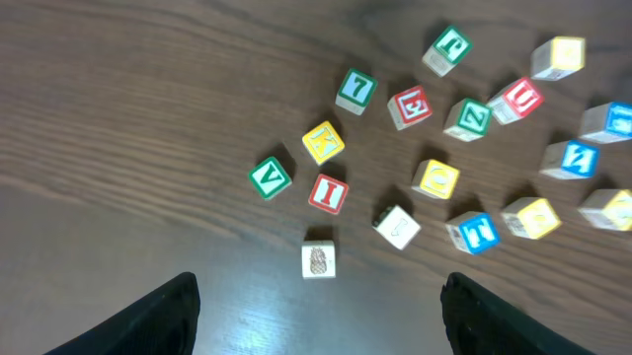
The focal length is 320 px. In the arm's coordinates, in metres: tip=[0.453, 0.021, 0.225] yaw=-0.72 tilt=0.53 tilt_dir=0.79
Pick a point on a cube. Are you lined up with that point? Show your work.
Cube: at (558, 55)
Going straight down, the gripper lands at: (309, 228)
Gap right in the picture ≈ 0.239 m
Gap up in the picture ≈ 0.171 m
Picture right, in the arm's axes = (cos(yaw), sin(yaw)) = (cos(-0.72), sin(-0.72)) = (0.752, -0.659)
Picture up, in the arm's axes = (-sin(yaw), cos(yaw)) = (0.659, 0.752)
Move = gap right * picture right + gap up * picture up = 0.239 * (0.752, -0.659) + 0.171 * (0.659, 0.752) = (0.292, -0.029) m
Goal = tip + move = (0.453, 0.021) + (0.292, -0.029) = (0.745, -0.008) m
Distance to move = sqrt(0.292^2 + (-0.029)^2) = 0.293 m
Lined up (within 0.02 m)? 0.293 >= 0.02, so no
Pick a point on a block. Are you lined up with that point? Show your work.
Block: at (396, 225)
Going straight down, the gripper lands at: (309, 228)
Gap right in the picture ≈ 0.080 m
Gap up in the picture ≈ 0.006 m
Picture right, in the arm's axes = (cos(yaw), sin(yaw)) = (cos(-0.72), sin(-0.72)) = (0.752, -0.659)
Picture up, in the arm's axes = (-sin(yaw), cos(yaw)) = (0.659, 0.752)
Move = gap right * picture right + gap up * picture up = 0.080 * (0.752, -0.659) + 0.006 * (0.659, 0.752) = (0.064, -0.048) m
Goal = tip + move = (0.453, 0.021) + (0.064, -0.048) = (0.517, -0.027) m
Distance to move = sqrt(0.064^2 + (-0.048)^2) = 0.080 m
Lined up (within 0.02 m)? 0.080 >= 0.02, so no
